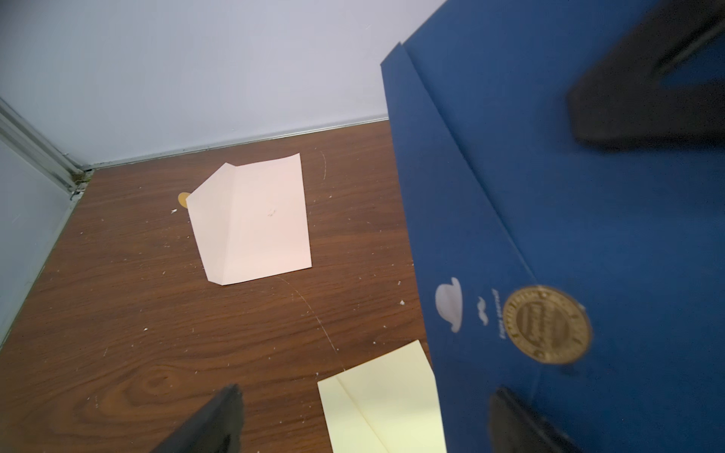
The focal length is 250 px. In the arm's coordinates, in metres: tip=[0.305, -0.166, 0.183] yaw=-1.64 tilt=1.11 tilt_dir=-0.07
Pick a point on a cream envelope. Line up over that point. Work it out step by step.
Cream envelope: at (381, 408)
Where the gripper would land: (364, 425)
Gap right in the picture ≈ 0.015 m
Gap up in the picture ≈ 0.012 m
Picture right, in the arm's axes = (cos(yaw), sin(yaw)) = (cos(-1.64), sin(-1.64)) = (-0.069, -0.998)
Picture up, in the arm's axes = (-sin(yaw), cos(yaw)) = (0.998, -0.069)
Move = gap right × picture right + gap up × picture up = 0.015 × (-0.069, -0.998) + 0.012 × (0.998, -0.069) = (0.011, -0.016) m
Target = tip + move = (0.305, -0.166) + (0.011, -0.016) = (0.316, -0.182) m
Length of the move = √(0.011² + (-0.016)²) = 0.019 m
Lined up already (within 0.02 m)? 0.019 < 0.02, so yes
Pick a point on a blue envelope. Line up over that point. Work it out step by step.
Blue envelope: at (529, 210)
Where the gripper would land: (364, 425)
Gap right in the picture ≈ 0.050 m
Gap up in the picture ≈ 0.037 m
Picture right, in the arm's axes = (cos(yaw), sin(yaw)) = (cos(-1.64), sin(-1.64)) = (-0.069, -0.998)
Picture up, in the arm's axes = (-sin(yaw), cos(yaw)) = (0.998, -0.069)
Move = gap right × picture right + gap up × picture up = 0.050 × (-0.069, -0.998) + 0.037 × (0.998, -0.069) = (0.033, -0.052) m
Target = tip + move = (0.305, -0.166) + (0.033, -0.052) = (0.338, -0.218) m
Length of the move = √(0.033² + (-0.052)²) = 0.062 m
Lined up already (within 0.02 m)? 0.062 ≥ 0.02, so no
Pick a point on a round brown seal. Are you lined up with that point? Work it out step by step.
Round brown seal: at (545, 307)
Where the gripper would land: (364, 425)
Gap right in the picture ≈ 0.054 m
Gap up in the picture ≈ 0.015 m
Picture right, in the arm's axes = (cos(yaw), sin(yaw)) = (cos(-1.64), sin(-1.64)) = (-0.069, -0.998)
Picture up, in the arm's axes = (-sin(yaw), cos(yaw)) = (0.998, -0.069)
Move = gap right × picture right + gap up × picture up = 0.054 × (-0.069, -0.998) + 0.015 × (0.998, -0.069) = (0.011, -0.055) m
Target = tip + move = (0.305, -0.166) + (0.011, -0.055) = (0.316, -0.221) m
Length of the move = √(0.011² + (-0.055)²) = 0.056 m
Lined up (within 0.02 m)? 0.056 ≥ 0.02, so no
